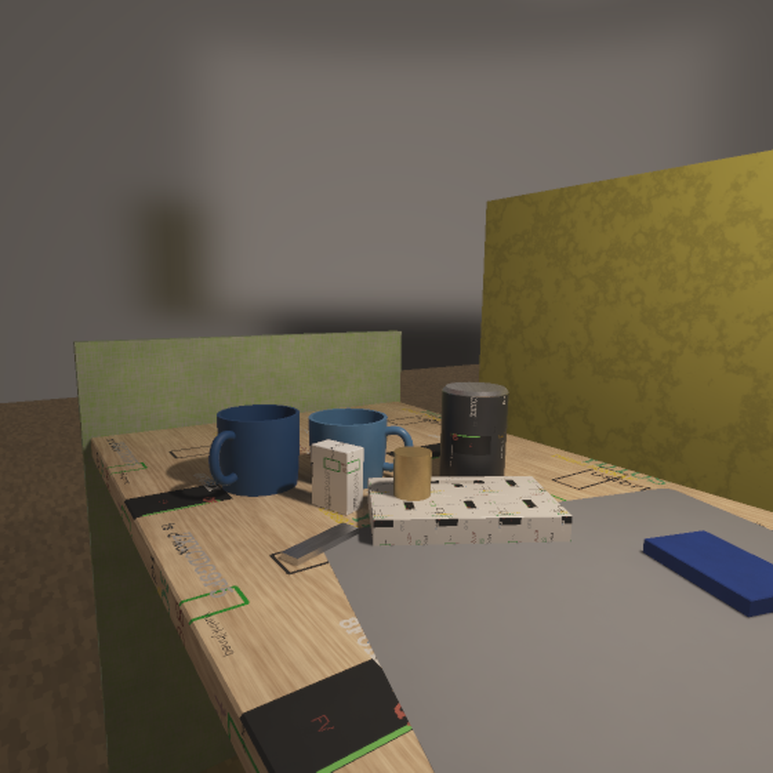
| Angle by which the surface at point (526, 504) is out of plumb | 90 deg |
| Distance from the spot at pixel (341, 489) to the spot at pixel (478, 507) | 0.131 metres |
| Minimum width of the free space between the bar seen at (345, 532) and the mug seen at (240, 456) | 0.113 metres |
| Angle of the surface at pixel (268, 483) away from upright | 5 deg |
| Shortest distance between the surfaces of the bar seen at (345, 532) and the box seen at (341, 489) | 0.029 metres |
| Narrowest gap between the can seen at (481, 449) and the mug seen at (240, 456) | 0.159 metres |
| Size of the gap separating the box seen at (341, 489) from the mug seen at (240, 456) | 0.045 metres |
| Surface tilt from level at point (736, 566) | 0 deg |
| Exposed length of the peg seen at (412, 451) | 0.042 metres |
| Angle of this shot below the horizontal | 10 deg |
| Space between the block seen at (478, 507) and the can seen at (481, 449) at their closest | 0.019 metres |
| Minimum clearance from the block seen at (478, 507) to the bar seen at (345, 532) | 0.012 metres |
